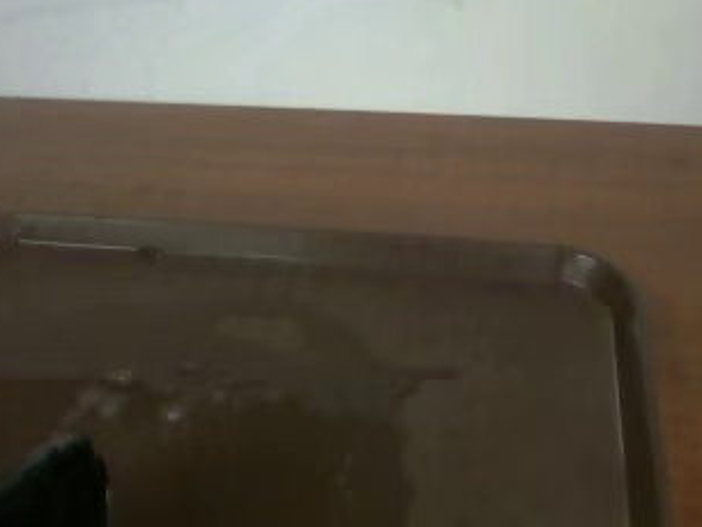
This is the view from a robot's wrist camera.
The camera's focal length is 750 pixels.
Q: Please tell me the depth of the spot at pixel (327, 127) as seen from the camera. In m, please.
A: 0.610 m
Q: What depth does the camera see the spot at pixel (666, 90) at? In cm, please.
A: 56.2 cm
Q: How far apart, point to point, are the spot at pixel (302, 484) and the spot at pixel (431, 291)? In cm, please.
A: 13.9 cm
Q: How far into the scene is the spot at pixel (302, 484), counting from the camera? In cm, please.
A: 31.2 cm
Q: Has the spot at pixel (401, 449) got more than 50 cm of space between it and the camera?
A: No
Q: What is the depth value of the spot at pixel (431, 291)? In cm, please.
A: 41.2 cm
